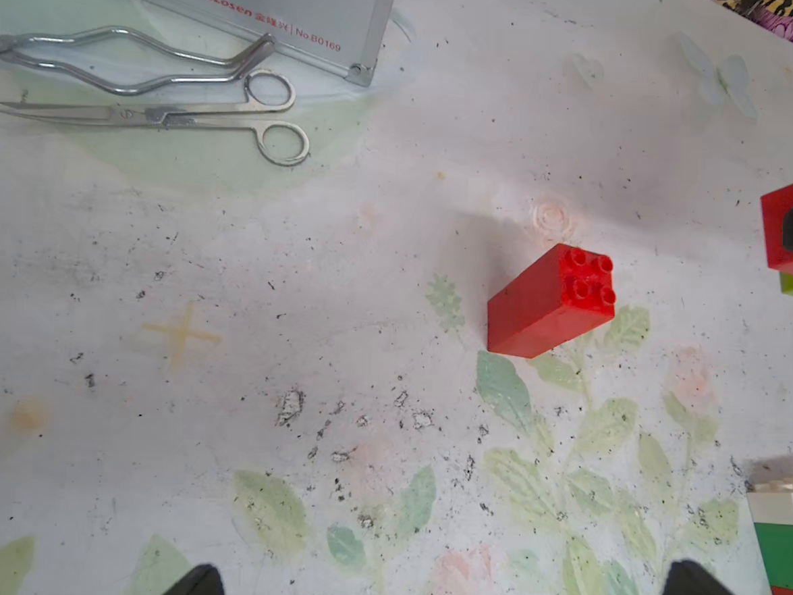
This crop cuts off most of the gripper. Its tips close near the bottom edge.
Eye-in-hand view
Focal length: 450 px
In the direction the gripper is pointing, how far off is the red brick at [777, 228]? 13.2 cm.
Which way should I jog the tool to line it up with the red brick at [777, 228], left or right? Right.
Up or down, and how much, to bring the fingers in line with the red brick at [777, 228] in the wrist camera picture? 3.8 cm up.
